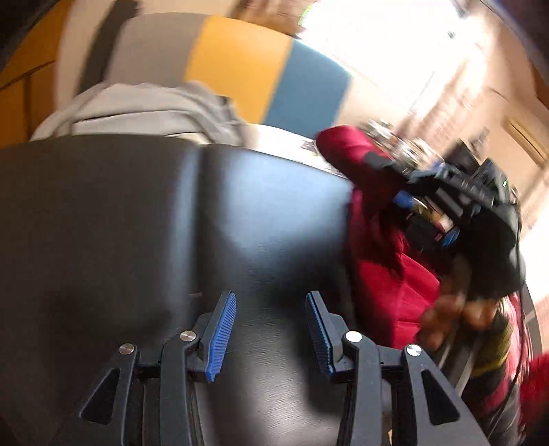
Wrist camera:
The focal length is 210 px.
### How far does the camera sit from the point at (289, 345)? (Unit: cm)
Roughly 21.7 cm.

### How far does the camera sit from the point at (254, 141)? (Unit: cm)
Roughly 72.5 cm.

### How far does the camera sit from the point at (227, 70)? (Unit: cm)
Roughly 64.1 cm.

